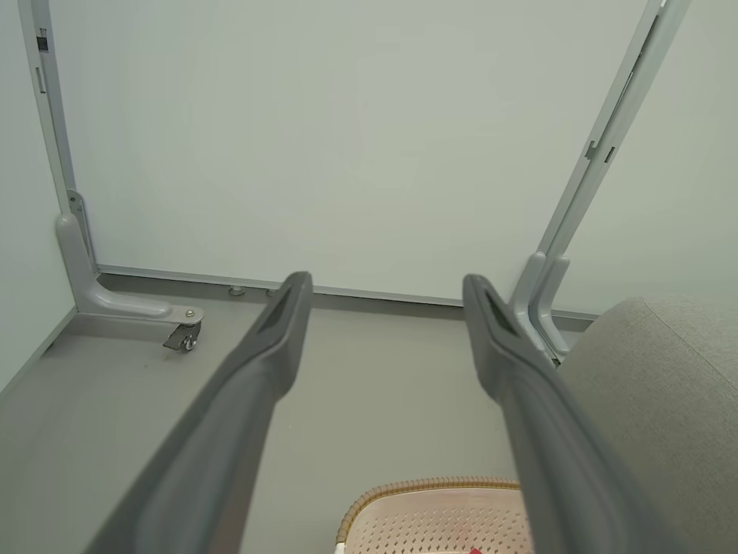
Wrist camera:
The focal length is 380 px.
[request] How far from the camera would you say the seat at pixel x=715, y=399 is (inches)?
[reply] The seat at pixel x=715, y=399 appears at a camera distance of 17 in.
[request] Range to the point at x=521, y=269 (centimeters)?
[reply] The depth of the point at x=521, y=269 is 89 cm.
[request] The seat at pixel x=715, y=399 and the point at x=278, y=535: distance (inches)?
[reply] Measured point to point, the seat at pixel x=715, y=399 and the point at x=278, y=535 are 23 in apart.
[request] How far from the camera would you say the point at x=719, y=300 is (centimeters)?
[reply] From where the picture was taken, the point at x=719, y=300 is about 56 cm away.
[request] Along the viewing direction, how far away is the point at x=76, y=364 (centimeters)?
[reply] From the viewpoint of this photo, the point at x=76, y=364 is 66 cm away.
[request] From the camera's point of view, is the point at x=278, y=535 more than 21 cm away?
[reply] Yes
